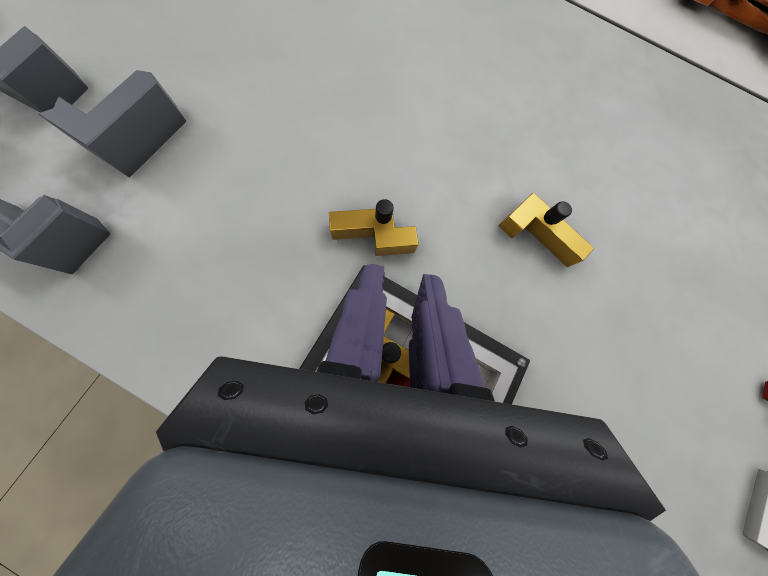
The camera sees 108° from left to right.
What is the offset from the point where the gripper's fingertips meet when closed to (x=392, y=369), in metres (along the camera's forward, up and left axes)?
(0.047, -0.056, 0.002)

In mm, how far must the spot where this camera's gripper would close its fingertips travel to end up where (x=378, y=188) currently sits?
144

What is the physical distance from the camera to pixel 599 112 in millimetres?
298

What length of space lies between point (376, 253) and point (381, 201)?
0.044 meters

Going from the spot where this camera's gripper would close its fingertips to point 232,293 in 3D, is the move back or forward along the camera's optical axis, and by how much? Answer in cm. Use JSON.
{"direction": "forward", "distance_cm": 7.7}

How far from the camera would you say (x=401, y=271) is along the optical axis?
0.245 meters

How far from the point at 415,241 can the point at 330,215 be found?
0.073 meters

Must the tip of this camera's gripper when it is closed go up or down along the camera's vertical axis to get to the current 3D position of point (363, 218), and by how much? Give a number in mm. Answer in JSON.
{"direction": "up", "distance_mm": 60}

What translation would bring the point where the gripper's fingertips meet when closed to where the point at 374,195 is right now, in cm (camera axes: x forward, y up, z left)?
(10.5, 8.8, 1.7)

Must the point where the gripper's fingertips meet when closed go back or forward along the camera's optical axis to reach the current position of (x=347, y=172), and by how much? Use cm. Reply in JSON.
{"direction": "forward", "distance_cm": 10.8}

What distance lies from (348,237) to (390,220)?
4.0 centimetres

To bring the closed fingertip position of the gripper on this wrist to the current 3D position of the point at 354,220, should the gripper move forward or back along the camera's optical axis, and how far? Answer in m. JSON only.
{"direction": "forward", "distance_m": 0.077}

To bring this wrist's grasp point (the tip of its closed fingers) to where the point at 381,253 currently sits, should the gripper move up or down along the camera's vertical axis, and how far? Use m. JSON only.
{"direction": "up", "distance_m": 0.032}

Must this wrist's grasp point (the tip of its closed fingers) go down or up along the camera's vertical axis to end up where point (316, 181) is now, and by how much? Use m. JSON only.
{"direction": "up", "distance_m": 0.100}

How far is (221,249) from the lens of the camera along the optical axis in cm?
23.8

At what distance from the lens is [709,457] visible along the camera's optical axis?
0.755ft

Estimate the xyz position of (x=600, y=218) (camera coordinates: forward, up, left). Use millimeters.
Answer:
(271, 67, -209)

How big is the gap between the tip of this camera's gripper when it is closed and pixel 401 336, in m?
0.081

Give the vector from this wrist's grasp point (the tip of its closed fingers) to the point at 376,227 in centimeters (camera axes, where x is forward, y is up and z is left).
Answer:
(7.7, 5.2, 1.4)

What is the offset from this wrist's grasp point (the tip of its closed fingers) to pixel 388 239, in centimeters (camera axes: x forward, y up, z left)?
(7.6, 4.2, 0.4)
